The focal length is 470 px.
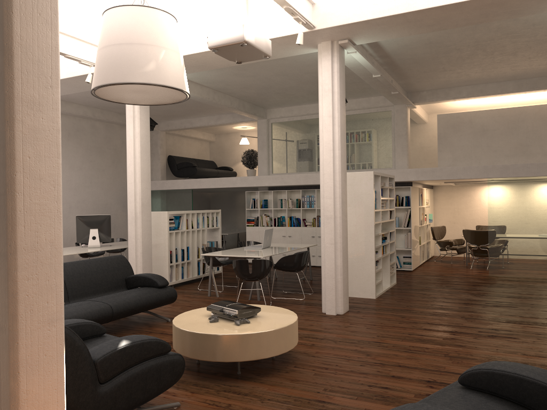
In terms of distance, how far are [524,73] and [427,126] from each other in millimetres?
5602

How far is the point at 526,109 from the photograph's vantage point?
13359 millimetres

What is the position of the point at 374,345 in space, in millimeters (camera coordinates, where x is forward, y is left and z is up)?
(6774, -1447, -2005)

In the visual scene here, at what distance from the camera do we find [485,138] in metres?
13.8

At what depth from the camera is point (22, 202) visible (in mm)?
3012

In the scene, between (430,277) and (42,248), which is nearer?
(42,248)

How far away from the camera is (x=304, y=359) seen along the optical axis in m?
6.22

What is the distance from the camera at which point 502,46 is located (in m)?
10.1

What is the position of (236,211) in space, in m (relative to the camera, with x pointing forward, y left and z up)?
(21.62, 1.67, -0.28)

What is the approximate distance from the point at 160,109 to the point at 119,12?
9904 mm

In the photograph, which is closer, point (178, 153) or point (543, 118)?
point (543, 118)

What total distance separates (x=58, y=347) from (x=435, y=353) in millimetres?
4912

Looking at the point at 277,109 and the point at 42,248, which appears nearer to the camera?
the point at 42,248

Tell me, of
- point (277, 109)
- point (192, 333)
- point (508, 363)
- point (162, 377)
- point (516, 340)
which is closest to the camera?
point (508, 363)

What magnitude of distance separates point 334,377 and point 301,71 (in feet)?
26.8

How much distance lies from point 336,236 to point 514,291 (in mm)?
4866

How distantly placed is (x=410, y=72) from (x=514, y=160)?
4.25m

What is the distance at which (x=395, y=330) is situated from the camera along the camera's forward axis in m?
7.55

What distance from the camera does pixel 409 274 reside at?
523 inches

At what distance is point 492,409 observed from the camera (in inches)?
129

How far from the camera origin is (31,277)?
3062 mm

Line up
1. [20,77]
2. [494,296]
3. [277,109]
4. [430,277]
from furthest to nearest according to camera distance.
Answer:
[277,109] → [430,277] → [494,296] → [20,77]

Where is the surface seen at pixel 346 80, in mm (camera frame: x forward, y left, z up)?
(12694, -1968, 3342)
